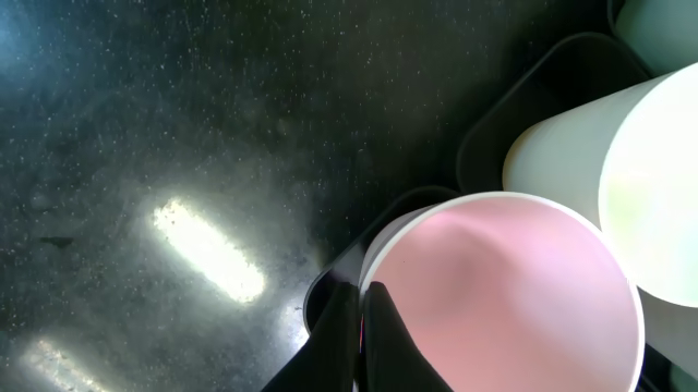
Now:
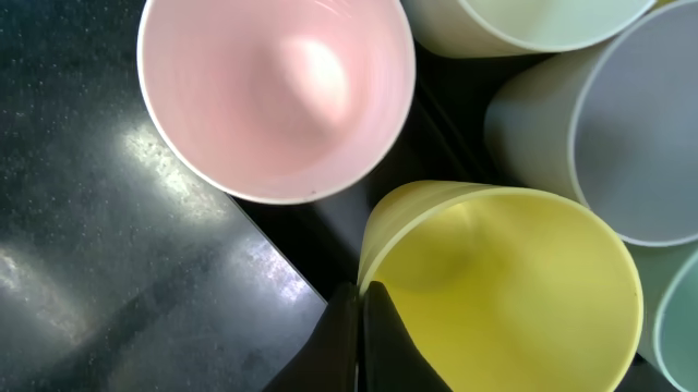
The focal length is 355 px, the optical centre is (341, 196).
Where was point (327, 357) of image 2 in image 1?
on the gripper
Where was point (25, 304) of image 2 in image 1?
out of view
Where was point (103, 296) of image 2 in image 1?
out of view
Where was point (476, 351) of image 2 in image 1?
out of view
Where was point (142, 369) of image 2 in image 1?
out of view
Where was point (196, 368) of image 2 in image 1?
out of view
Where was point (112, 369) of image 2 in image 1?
out of view
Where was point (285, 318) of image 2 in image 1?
out of view
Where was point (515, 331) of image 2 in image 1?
out of view
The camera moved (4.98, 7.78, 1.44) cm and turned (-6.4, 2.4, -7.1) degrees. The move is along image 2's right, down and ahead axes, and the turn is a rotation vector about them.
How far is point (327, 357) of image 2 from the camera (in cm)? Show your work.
In image 1: it moves with the camera, so can't triangulate
Depth ≈ 6.6 cm
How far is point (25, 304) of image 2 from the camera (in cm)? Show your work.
In image 1: out of view, so can't triangulate
Depth ≈ 19.3 cm
